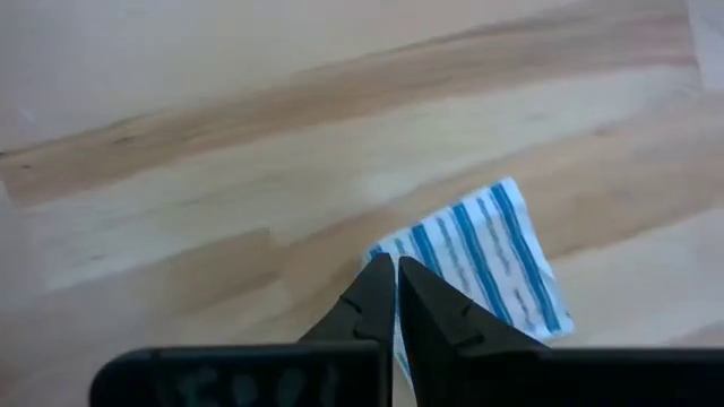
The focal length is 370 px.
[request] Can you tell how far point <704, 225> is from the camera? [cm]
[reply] 14.0
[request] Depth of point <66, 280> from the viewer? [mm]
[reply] 114
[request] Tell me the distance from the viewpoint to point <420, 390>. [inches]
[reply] 3.2
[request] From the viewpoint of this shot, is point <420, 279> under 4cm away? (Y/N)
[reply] N
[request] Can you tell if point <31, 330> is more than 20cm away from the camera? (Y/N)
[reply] N
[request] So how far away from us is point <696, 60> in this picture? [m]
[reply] 0.135
